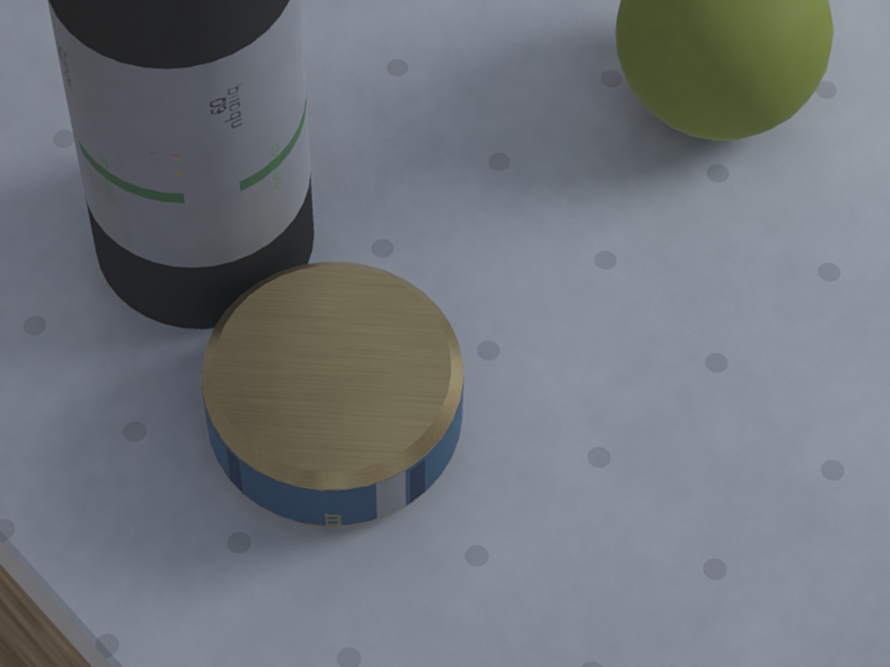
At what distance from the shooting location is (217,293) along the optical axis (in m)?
0.91

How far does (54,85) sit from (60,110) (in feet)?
0.04

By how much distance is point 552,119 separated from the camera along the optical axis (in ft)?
3.18

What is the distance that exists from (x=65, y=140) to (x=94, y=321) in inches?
3.01

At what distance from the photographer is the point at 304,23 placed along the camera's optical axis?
99.0 cm

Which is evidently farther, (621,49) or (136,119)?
(621,49)

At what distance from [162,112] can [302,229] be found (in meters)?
0.11

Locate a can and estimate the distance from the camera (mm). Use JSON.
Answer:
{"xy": [333, 393], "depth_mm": 872}

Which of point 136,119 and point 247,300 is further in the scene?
point 247,300

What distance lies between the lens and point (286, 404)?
870 mm

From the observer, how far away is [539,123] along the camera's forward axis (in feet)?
3.18

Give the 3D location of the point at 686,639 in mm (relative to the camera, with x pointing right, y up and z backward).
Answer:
(77, -98, -867)

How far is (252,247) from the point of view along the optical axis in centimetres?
88.9

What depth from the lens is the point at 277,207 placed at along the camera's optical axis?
882mm

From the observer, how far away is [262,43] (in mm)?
805

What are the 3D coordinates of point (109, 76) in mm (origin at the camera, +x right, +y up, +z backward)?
(-99, 76, -805)

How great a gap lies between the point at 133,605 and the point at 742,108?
0.26 metres

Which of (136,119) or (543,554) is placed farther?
(543,554)
